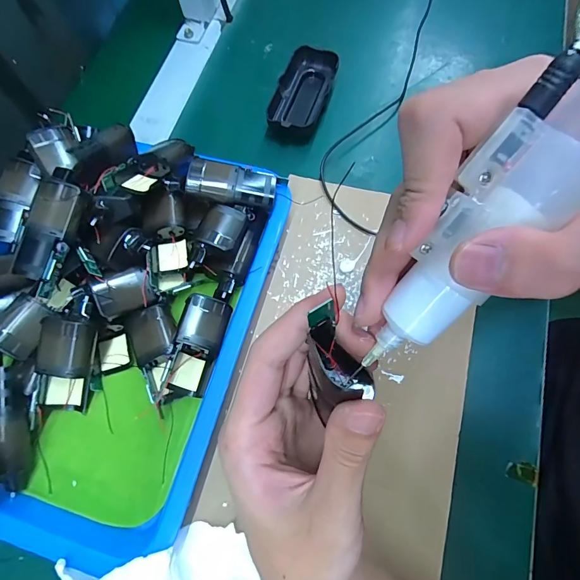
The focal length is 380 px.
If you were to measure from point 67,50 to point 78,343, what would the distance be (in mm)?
1192

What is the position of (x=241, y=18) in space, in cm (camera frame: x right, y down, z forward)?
(-6.1, -34.0, 47.5)

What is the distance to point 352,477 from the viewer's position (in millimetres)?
150

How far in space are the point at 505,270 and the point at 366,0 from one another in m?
0.524

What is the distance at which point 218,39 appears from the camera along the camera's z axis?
46.7cm

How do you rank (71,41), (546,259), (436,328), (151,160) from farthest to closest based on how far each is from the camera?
(71,41), (151,160), (436,328), (546,259)

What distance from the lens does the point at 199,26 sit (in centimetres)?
46.7

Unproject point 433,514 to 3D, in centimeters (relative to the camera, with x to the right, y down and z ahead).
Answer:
(10.3, 16.1, 27.1)

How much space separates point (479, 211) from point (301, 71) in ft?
1.269

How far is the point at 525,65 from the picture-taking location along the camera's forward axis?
0.400ft

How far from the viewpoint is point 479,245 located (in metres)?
0.112

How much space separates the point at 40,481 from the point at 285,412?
0.228 m

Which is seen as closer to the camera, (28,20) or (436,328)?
(436,328)

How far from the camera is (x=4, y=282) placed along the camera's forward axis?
29.4 centimetres

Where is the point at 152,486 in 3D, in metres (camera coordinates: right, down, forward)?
(-0.101, 0.144, 0.279)

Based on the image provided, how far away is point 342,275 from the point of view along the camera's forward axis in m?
0.340

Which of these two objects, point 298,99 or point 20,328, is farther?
point 298,99

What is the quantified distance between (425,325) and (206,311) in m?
0.201

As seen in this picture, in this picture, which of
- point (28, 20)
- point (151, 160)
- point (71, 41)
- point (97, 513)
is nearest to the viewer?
point (97, 513)

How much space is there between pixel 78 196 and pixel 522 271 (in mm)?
292

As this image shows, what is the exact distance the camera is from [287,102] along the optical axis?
420 millimetres

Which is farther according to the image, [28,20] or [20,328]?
[28,20]

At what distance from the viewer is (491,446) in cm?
29.0
